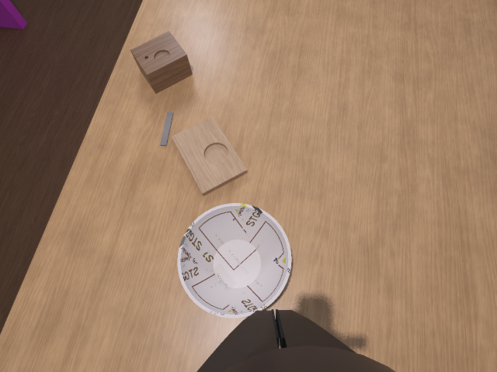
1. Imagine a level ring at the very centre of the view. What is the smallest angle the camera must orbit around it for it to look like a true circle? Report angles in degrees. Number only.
23
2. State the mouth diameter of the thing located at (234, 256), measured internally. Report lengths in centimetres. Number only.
15
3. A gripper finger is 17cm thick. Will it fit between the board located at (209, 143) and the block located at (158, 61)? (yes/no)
No.
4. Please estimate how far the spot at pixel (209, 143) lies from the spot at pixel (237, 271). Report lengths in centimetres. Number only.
23
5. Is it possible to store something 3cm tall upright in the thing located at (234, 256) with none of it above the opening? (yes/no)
Yes.
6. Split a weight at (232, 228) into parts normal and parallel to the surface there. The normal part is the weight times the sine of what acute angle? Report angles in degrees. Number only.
40
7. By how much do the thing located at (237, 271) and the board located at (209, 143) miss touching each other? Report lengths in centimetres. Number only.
6
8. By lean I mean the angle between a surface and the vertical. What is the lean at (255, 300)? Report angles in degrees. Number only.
35
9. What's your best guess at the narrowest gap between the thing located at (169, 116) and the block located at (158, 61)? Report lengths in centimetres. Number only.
5
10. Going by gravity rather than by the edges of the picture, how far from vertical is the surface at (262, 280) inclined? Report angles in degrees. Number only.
41
